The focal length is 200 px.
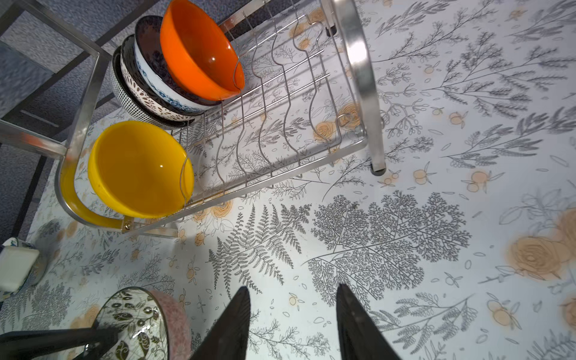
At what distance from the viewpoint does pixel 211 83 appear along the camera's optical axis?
0.24 metres

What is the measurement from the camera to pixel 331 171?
0.25 meters

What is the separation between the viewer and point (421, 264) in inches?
7.28

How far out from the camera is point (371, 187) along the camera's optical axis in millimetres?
223

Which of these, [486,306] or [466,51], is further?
[466,51]

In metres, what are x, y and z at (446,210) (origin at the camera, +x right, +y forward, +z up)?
(0.147, 0.190, -0.026)

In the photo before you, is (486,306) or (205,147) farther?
(205,147)

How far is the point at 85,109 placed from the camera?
247mm

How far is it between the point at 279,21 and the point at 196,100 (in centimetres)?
24.0

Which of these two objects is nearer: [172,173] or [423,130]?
[423,130]

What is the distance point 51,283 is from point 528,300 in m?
0.71

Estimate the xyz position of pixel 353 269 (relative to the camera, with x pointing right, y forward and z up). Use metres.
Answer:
(0.063, 0.205, -0.084)

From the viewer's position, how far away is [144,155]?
0.828 feet

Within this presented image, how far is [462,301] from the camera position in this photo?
0.548 ft

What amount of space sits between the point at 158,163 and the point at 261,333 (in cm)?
23.1

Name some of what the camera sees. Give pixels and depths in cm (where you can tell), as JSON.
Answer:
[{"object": "brown-leaf bowl", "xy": [136, 90], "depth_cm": 24.2}, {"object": "lattice bowl", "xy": [119, 90], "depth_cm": 24.6}, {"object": "orange bowl", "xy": [199, 53]}, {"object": "yellow bowl", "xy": [136, 168], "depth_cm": 24.3}, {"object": "blue-patterned bowl", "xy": [155, 74], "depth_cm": 22.7}, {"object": "dark floral bowl", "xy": [136, 320], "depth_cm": 22.5}]

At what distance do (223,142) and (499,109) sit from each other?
34.6 cm

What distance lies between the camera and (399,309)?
0.18m
